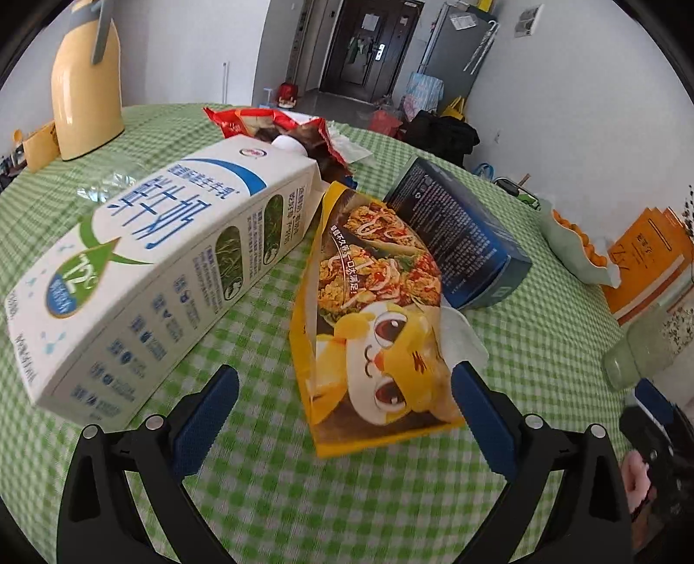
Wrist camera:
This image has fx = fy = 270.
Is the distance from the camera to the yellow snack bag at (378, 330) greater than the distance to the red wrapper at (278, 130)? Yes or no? no
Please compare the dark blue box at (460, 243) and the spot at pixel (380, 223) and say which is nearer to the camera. Closer: the spot at pixel (380, 223)
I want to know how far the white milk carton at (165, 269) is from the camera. I'd estimate 8.6 cm.
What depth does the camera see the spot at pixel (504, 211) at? Somewhere near 37.0 cm.
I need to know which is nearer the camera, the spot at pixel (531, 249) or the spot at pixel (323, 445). Should be the spot at pixel (323, 445).
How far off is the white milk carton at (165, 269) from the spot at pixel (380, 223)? Close to 10.9 cm.
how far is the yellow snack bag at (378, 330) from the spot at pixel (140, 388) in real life I'd say 11.9 cm.
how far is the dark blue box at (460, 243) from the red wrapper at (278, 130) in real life Just about 15.7 cm.
